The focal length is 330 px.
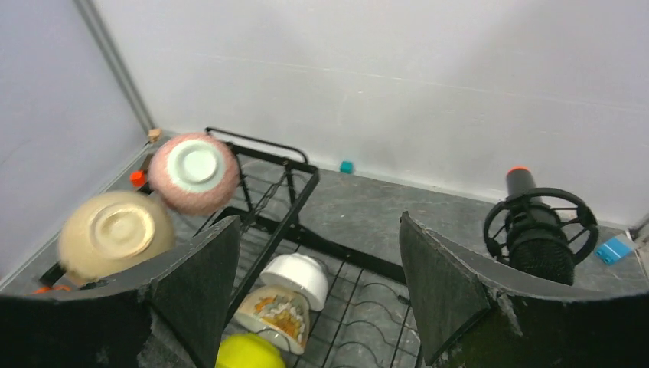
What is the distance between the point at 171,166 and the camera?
40.6 cm

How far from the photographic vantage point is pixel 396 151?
2.380 ft

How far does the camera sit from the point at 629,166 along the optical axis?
1.890ft

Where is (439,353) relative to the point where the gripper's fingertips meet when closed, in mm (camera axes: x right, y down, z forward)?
(37, 34, -50)

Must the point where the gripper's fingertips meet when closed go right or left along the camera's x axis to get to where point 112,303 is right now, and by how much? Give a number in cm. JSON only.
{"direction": "left", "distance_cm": 3.6}

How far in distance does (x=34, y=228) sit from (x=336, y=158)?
0.69 meters

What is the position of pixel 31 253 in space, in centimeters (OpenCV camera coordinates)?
(-61.6, 14.4, 69.4)

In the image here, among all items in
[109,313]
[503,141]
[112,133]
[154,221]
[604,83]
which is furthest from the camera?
[112,133]

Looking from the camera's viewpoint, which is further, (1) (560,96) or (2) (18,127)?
(2) (18,127)

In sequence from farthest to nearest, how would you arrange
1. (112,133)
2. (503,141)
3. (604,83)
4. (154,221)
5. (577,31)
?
(112,133) → (503,141) → (604,83) → (577,31) → (154,221)

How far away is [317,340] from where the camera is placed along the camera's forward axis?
19.93 inches

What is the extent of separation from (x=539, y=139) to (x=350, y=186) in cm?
37.5

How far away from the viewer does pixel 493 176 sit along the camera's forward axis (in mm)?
684

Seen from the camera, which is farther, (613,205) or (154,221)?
(613,205)

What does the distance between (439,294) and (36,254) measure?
0.86 metres

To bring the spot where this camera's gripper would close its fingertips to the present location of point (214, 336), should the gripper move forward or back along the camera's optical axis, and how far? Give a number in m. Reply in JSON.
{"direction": "back", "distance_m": 0.036}

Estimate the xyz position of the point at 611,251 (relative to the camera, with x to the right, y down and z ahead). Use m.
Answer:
(0.508, 0.117, 0.578)

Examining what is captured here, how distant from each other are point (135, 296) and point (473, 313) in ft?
0.24

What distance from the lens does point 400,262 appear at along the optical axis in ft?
1.99

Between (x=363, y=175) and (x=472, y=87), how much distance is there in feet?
0.99

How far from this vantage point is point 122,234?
334 millimetres

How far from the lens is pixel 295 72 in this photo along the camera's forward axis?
26.46 inches

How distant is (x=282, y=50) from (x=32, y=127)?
21.18 inches

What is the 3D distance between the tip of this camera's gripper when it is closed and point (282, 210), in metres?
0.57

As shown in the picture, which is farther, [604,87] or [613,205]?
[613,205]

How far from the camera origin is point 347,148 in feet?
2.51

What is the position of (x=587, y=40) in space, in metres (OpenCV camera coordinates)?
(0.381, -0.208, 0.472)
